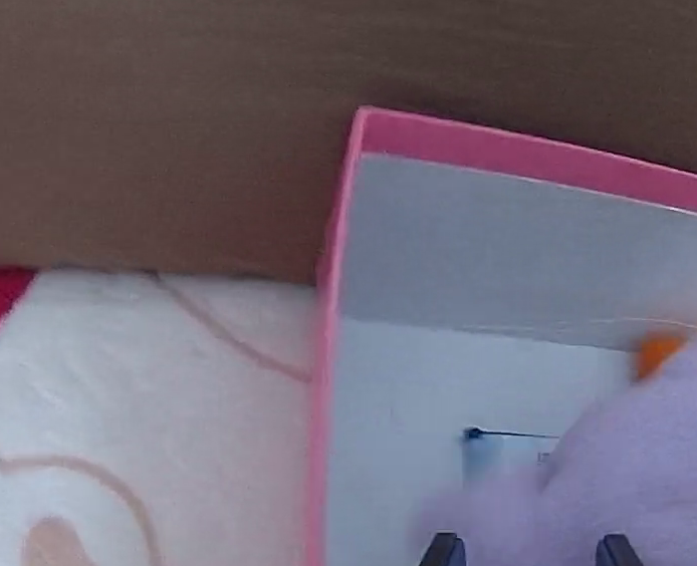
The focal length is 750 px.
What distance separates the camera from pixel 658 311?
277 millimetres

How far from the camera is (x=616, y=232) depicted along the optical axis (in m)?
0.241

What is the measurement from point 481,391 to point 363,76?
13.5 centimetres

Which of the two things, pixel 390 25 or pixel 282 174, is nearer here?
pixel 390 25

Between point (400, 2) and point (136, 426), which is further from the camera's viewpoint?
point (136, 426)

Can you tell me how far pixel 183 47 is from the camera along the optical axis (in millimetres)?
209

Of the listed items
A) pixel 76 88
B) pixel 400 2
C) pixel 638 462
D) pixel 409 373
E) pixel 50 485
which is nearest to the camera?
pixel 638 462

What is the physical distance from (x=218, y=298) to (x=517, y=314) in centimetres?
11.7

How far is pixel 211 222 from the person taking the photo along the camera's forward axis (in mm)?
262

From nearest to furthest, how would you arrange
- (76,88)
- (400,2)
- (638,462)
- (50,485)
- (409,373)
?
(638,462) < (400,2) < (76,88) < (50,485) < (409,373)

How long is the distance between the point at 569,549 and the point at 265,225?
0.161 metres

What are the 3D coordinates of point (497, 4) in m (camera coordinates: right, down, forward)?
(0.038, -0.079, 0.197)

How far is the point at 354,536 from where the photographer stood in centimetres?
24.7

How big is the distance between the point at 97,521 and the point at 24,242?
107 mm

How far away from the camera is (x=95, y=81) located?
8.56 inches

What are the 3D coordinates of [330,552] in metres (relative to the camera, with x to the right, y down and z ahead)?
(-0.008, 0.090, 0.243)

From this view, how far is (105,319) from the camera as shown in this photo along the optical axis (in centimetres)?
27.9

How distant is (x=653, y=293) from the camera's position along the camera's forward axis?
26.7 cm

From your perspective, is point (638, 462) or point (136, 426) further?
point (136, 426)

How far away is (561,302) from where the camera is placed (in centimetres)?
27.7

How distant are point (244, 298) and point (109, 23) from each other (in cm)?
12.4

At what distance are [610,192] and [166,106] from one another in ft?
0.462

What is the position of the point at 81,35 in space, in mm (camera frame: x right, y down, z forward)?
(-83, -75, 208)
